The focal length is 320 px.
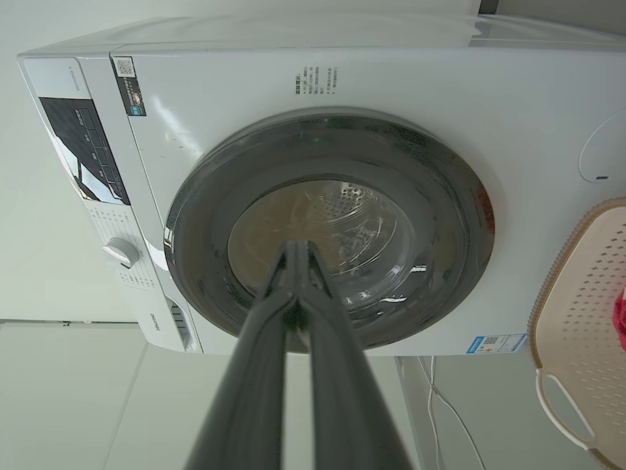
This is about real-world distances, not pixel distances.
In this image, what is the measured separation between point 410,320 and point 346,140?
38.0cm

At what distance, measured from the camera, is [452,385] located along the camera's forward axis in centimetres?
114.6

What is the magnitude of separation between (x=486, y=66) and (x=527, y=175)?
17.5 centimetres

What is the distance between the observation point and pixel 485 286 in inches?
23.81

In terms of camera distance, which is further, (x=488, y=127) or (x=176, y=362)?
(x=176, y=362)

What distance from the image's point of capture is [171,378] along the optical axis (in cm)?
131.4

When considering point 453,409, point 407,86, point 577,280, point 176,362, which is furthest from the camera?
point 176,362

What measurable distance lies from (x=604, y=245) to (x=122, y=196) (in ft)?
2.229

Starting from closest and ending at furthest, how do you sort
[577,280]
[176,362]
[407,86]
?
[407,86] → [577,280] → [176,362]

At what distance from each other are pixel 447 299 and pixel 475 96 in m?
0.330

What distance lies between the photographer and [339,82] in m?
0.371

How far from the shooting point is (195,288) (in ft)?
1.727

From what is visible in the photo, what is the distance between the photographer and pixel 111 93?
1.191ft

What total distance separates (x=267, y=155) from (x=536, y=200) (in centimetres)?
40.0

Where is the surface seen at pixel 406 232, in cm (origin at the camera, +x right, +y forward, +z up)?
(14.8, 53.2, 0.3)

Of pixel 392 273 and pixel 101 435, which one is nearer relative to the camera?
pixel 392 273

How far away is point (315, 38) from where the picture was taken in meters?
0.393

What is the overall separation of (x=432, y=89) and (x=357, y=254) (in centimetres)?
31.1

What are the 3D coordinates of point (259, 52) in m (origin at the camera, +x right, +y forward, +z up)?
(-0.059, 0.347, 0.198)

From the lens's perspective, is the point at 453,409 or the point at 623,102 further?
the point at 453,409

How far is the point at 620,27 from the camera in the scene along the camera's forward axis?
20.22 inches

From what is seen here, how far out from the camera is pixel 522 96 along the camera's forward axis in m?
0.393

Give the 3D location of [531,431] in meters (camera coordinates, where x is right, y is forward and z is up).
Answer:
(0.498, 0.753, -0.448)
